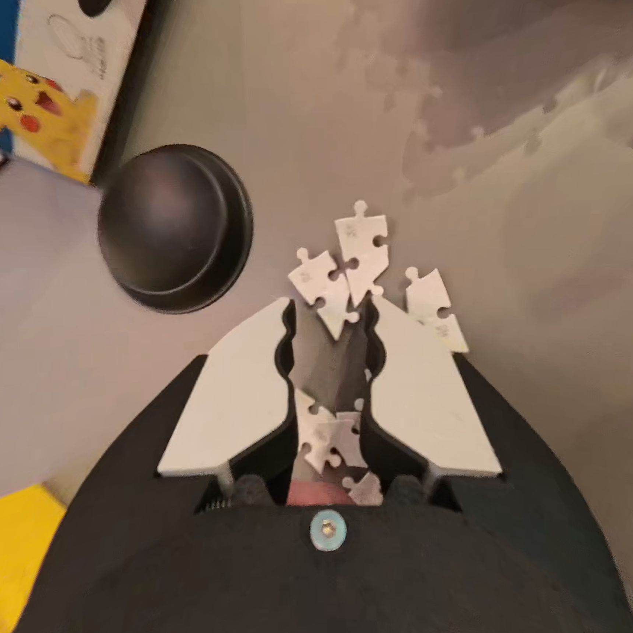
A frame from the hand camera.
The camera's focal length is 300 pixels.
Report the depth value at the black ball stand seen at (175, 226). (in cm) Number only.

15.5

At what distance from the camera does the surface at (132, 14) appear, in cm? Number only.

15.5

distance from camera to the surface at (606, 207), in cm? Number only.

12.2

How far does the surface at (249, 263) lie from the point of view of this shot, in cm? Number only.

15.9

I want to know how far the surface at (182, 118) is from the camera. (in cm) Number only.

16.9

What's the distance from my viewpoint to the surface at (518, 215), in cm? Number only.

13.1

